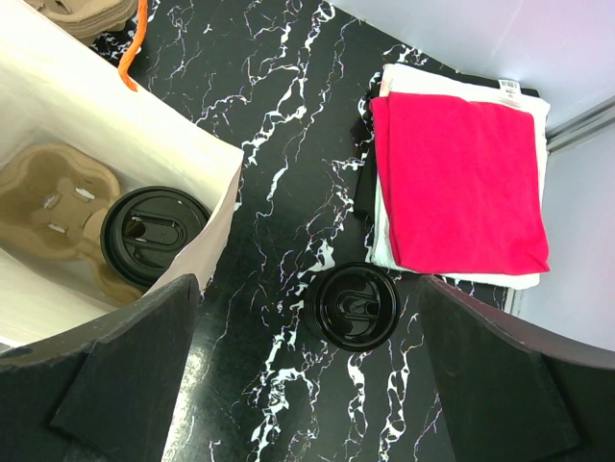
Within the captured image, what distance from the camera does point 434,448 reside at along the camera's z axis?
443 millimetres

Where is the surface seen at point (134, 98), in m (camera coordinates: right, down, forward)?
(-0.088, -0.067, 0.184)

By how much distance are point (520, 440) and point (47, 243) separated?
16.14 inches

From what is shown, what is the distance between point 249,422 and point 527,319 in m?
0.392

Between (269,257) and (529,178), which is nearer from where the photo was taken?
(269,257)

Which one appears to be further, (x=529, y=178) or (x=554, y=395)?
(x=529, y=178)

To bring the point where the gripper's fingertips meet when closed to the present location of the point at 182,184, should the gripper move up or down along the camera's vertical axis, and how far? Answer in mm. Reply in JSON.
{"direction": "up", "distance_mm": 60}

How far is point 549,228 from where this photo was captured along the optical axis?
1.865 ft

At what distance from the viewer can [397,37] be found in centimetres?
55.6

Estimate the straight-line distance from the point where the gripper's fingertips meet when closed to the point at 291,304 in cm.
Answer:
29.6

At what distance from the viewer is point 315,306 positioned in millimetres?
372

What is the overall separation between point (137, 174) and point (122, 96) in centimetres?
17.4

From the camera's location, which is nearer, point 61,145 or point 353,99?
point 61,145

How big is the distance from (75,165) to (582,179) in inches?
25.78

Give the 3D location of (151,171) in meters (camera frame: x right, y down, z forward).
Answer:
(-0.134, -0.053, 0.315)

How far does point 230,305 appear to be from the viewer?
420 mm

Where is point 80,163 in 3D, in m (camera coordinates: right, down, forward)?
(-0.229, -0.071, 0.369)

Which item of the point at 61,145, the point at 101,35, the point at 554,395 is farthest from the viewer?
the point at 101,35

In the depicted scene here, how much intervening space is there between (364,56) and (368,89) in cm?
5.2

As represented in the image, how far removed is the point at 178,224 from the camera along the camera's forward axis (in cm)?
30.3

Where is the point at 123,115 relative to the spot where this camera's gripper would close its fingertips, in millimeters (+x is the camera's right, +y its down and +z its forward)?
(-107, -89, 67)

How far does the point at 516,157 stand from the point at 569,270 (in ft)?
0.561

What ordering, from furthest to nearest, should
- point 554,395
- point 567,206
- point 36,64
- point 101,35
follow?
1. point 567,206
2. point 101,35
3. point 36,64
4. point 554,395

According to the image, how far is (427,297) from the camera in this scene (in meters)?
0.138

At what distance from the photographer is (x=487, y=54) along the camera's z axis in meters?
0.532

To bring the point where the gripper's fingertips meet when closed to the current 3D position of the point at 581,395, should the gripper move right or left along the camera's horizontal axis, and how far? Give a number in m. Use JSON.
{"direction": "right", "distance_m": 0.045}

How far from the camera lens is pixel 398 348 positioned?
18.02 inches
